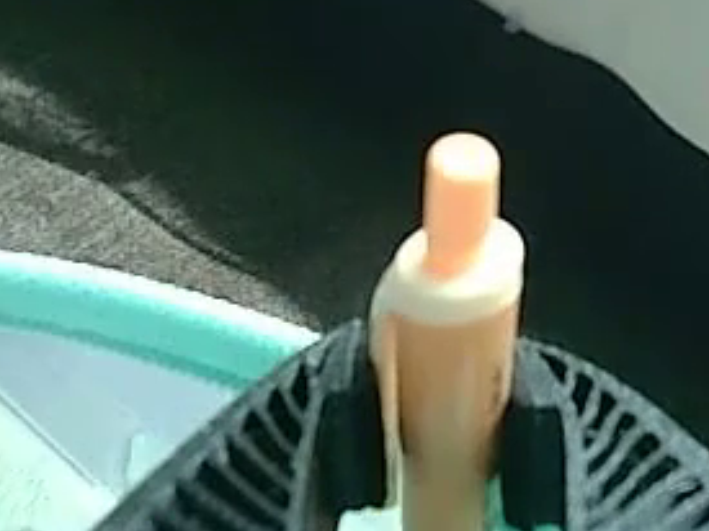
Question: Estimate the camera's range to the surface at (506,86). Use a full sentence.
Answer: The surface at (506,86) lies at roughly 18.3 inches from the camera.

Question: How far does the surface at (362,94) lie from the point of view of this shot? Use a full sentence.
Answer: From the viewpoint of this photo, the surface at (362,94) is 17.9 inches away.

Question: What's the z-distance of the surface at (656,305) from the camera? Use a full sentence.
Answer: The surface at (656,305) is at a depth of 15.4 inches.

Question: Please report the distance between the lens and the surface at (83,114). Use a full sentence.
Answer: Judging by eye, the surface at (83,114) is 17.2 inches from the camera.

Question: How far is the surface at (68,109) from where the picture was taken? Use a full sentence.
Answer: The surface at (68,109) lies at roughly 17.3 inches from the camera.

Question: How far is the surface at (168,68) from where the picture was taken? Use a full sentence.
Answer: Judging by eye, the surface at (168,68) is 17.8 inches from the camera.

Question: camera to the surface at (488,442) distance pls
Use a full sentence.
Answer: Measured from the camera, the surface at (488,442) is 5.1 inches away.

